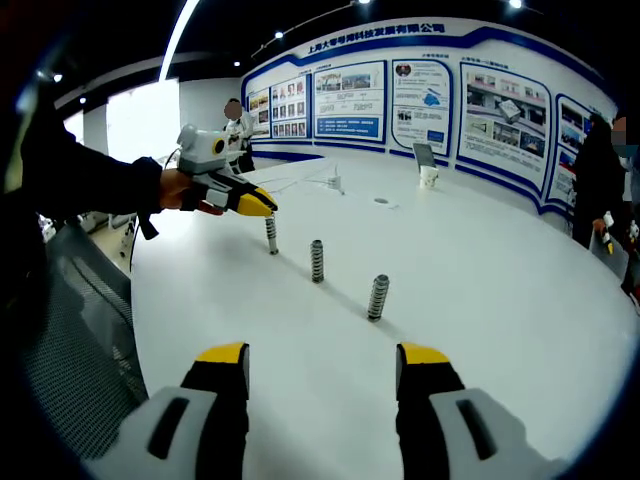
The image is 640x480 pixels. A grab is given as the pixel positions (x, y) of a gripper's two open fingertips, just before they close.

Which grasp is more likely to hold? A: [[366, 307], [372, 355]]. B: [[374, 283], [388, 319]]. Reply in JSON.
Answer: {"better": "B", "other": "finger_hits_object"}

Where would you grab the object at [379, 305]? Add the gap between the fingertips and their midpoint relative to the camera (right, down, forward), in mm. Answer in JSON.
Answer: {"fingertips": [[362, 303], [390, 296]], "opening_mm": 34, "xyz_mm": [55, 54, 207]}

